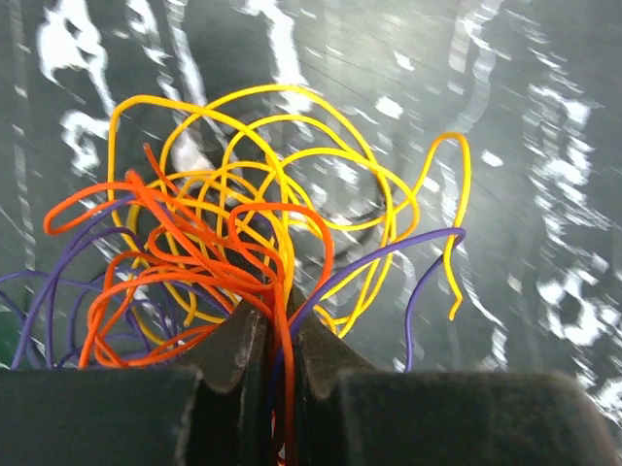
range to the spot at column 366, row 131 (centimeters): 16.6
the spot at column 122, row 228 z-depth (centimeters): 16.5
depth reading for the spot at column 590, row 123 (centimeters): 17.5
distance camera to the spot at column 184, row 98 (centimeters): 15.4
the spot at column 590, row 123 ↔ the spot at column 186, row 288 distance (centimeters): 17.8
3D dist the spot at column 619, row 383 to the spot at column 366, row 131 (centimeters): 19.1
distant one of the spot at column 186, row 288, the spot at column 619, row 383: spot at column 619, row 383
the spot at column 440, row 342 camera depth (centimeters): 20.5
